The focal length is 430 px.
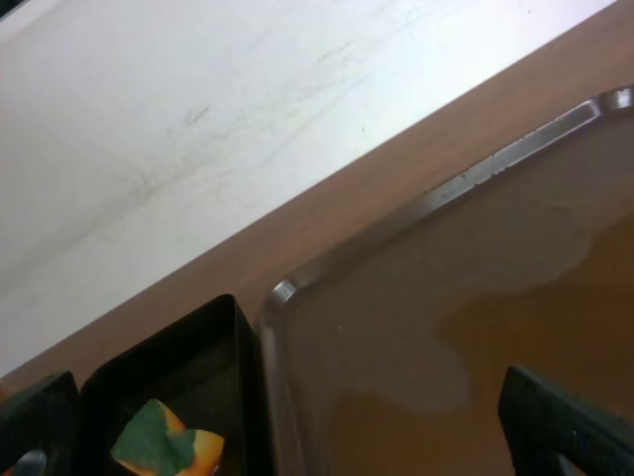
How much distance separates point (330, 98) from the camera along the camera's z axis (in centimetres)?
58.0

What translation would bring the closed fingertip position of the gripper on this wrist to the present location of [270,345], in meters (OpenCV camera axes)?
(-0.036, 0.061, 0.283)

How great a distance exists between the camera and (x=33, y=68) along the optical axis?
0.50 m

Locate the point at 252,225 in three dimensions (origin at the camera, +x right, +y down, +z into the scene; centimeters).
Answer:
(-9.5, -1.8, 62.5)

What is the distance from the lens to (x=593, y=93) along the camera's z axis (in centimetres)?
45.0

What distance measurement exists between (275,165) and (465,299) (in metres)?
0.36

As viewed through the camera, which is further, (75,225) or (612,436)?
(75,225)

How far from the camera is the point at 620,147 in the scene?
1.192 feet

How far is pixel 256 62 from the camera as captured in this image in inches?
21.32

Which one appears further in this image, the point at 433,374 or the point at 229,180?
the point at 229,180

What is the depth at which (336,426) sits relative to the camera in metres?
0.29

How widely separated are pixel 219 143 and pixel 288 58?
0.14 m

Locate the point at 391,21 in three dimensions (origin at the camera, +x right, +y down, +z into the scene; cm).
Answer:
(9.4, -27.6, 55.2)

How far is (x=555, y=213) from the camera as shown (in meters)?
0.34

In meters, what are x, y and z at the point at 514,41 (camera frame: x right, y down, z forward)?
(0.267, -0.266, 0.594)

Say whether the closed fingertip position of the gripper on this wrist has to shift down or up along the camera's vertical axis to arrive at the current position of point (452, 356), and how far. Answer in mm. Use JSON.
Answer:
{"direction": "down", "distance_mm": 44}

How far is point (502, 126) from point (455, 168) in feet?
0.26

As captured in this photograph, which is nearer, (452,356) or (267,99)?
(452,356)

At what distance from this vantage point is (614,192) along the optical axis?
32.8 cm

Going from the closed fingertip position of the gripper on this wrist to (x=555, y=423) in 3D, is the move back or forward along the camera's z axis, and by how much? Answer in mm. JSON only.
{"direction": "back", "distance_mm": 19}

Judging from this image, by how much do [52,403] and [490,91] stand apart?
2.003 ft

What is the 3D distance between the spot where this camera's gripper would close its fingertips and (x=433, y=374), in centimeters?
21.1

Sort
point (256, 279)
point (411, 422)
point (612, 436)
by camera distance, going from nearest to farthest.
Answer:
point (612, 436)
point (411, 422)
point (256, 279)

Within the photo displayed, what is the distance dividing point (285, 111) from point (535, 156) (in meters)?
0.31

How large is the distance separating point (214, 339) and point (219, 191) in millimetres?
247

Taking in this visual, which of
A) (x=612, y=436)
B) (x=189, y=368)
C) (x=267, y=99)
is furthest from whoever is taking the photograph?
(x=267, y=99)

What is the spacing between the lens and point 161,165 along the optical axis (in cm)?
57.4
